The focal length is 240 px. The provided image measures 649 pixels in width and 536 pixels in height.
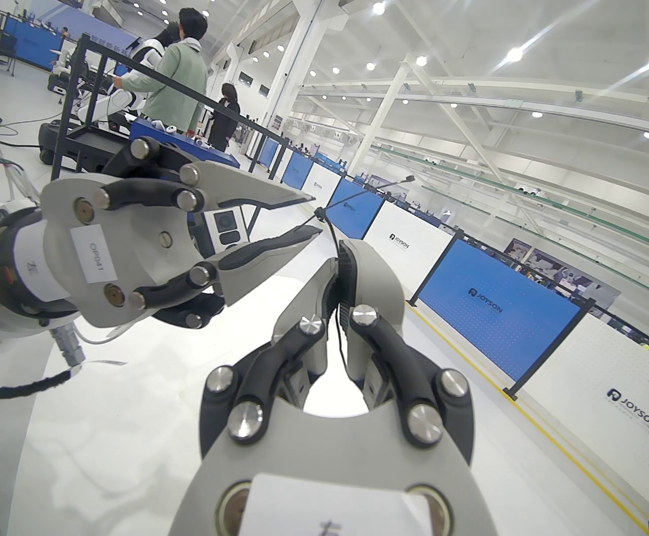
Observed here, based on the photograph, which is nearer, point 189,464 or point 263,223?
point 189,464

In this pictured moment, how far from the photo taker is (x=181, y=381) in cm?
37.9

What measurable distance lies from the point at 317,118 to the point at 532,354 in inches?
317.59

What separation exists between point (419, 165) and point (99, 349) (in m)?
7.400

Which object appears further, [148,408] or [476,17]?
[476,17]

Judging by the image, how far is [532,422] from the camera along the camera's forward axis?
2080mm

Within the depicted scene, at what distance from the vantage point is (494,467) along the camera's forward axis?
1454 millimetres

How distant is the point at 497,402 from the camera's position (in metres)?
2.150

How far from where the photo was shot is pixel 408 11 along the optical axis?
4542 millimetres

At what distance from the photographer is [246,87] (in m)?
7.546

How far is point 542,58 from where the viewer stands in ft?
12.491

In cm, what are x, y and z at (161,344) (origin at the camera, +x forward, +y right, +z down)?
(42.0, -30.5, 16.9)

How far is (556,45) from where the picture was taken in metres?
3.468

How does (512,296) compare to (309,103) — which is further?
(309,103)

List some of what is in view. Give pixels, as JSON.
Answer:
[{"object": "zip tie", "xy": [409, 178]}]

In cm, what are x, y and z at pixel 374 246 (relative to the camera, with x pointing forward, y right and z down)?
(419.6, 82.5, -10.7)

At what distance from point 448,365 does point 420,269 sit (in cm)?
139.8

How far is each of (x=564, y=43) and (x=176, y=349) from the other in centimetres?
613.2
